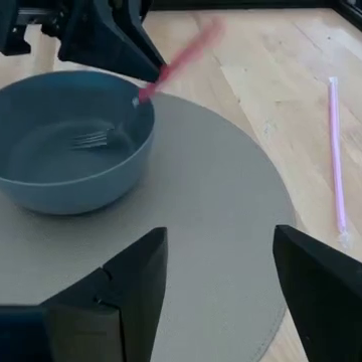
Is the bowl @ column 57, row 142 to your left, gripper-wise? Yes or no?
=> Yes
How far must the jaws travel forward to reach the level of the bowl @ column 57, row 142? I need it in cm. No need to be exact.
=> Estimated 25 cm.
